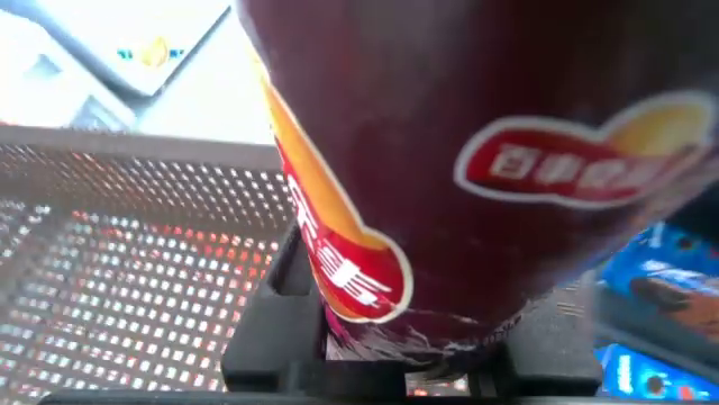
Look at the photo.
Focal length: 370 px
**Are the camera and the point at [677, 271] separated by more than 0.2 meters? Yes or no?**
yes

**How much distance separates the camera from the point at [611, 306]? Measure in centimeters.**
It's roughly 46.4 centimeters from the lens.

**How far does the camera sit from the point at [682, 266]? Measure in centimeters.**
The depth is 40.5 centimeters.

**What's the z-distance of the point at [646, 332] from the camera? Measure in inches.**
The camera is 17.3 inches from the point at [646, 332].

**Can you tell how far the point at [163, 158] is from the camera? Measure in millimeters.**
Around 246 millimeters.

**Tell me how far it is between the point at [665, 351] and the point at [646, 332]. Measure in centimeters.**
I get 2.5 centimeters.

